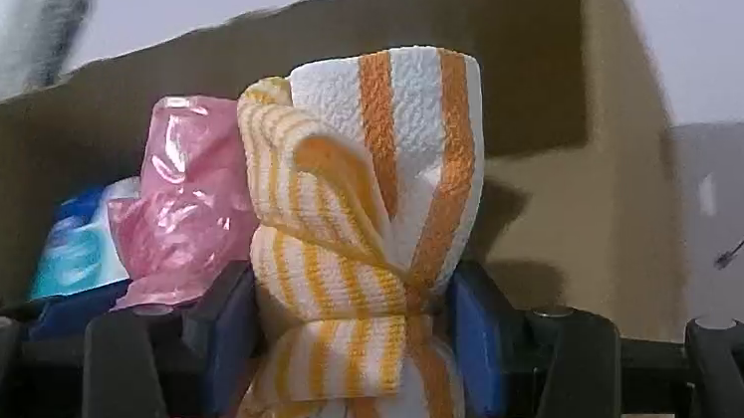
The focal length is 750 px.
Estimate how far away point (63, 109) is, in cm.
33.0
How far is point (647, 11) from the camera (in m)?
0.300
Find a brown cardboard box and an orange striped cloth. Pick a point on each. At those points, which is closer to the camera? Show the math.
Brown cardboard box: pixel (569, 256), depth ≈ 26.3 cm
Orange striped cloth: pixel (365, 153), depth ≈ 12.5 cm
Comparison: 12.5 < 26.3
Closer to the camera: orange striped cloth
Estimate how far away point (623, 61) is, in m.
0.191
